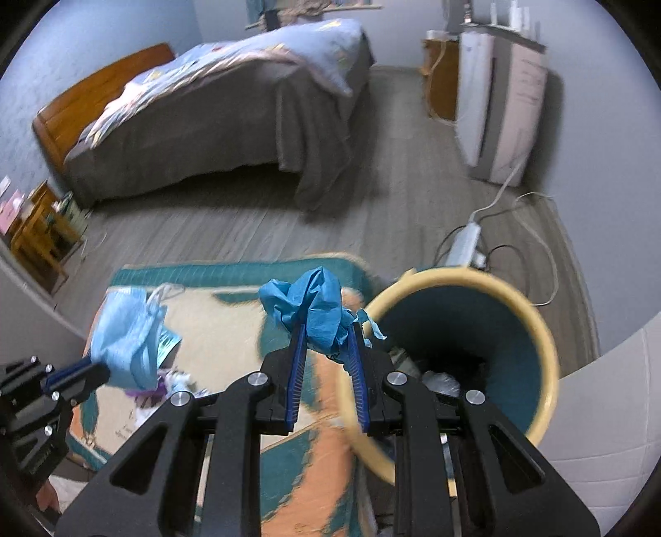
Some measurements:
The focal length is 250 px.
Q1. Quick one: depth of the mask located at (x=127, y=335)?
A1. Approximately 13.0 cm

Q2. Check if the bed located at (x=231, y=120) is closer to camera than the glove located at (x=313, y=305).
A2. No

Q3. Give me the range from the camera to the rug located at (x=231, y=330).
A3. Approximately 31.2 cm

Q4. Of the bin located at (x=537, y=330) and the power strip located at (x=464, y=244), is the latter farther from the camera?
A4. Yes

Q5. Which one is less deep in the scene, the spot at pixel (x=282, y=174) or the spot at pixel (x=143, y=317)?
A5. The spot at pixel (x=143, y=317)

Q6. what depth is the spot at pixel (x=193, y=266) at
A6. Approximately 38.2 cm

Q7. If I'm looking through this camera, how far away is the spot at pixel (x=489, y=360)?
A7. Approximately 31.8 cm

Q8. How far into the scene is the spot at pixel (x=344, y=67), counting from the camera?
A8. Approximately 72.1 cm

